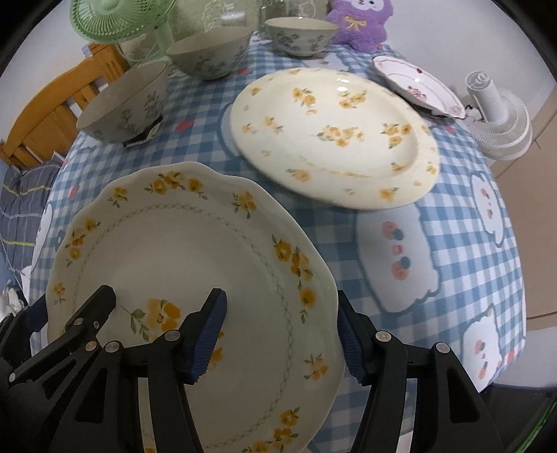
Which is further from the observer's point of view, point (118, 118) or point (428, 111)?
point (428, 111)

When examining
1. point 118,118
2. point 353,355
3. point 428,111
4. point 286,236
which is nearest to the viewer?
point 353,355

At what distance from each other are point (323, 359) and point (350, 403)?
0.079 metres

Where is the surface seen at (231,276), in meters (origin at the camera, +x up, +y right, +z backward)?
(-0.022, -0.026, -0.122)

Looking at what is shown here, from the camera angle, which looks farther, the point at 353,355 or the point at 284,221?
the point at 284,221

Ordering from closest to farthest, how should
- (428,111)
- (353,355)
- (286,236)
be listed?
(353,355), (286,236), (428,111)

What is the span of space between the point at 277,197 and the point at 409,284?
0.425ft

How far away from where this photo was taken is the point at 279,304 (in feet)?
0.362

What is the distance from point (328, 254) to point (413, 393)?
143 millimetres

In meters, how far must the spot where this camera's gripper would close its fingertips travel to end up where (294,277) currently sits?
0.030

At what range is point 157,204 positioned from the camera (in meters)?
0.126

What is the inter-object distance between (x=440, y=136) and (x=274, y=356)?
0.327m

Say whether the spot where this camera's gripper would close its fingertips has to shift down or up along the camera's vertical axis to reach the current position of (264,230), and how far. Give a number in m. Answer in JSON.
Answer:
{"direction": "up", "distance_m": 0.041}

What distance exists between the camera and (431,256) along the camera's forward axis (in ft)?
0.504

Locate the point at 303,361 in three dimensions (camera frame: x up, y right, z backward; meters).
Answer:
(-0.060, 0.013, -0.094)

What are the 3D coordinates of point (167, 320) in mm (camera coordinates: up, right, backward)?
(-52, -70, -118)

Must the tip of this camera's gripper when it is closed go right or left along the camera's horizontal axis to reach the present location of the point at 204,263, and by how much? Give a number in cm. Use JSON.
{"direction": "left", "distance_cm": 4.6}

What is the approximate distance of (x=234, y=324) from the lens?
4.54 inches

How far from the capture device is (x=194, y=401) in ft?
0.318

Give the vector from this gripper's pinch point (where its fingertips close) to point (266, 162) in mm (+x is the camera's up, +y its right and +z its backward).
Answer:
(90, -8, -14)

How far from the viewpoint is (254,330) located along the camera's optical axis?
0.112m

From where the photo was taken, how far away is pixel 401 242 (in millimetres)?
158

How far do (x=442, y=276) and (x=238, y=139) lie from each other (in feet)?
0.686

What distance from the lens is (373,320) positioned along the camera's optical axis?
13.9cm

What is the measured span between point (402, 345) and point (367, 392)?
3.73 inches

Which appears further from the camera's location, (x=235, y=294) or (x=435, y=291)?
(x=435, y=291)

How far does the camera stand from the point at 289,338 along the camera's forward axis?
103 millimetres
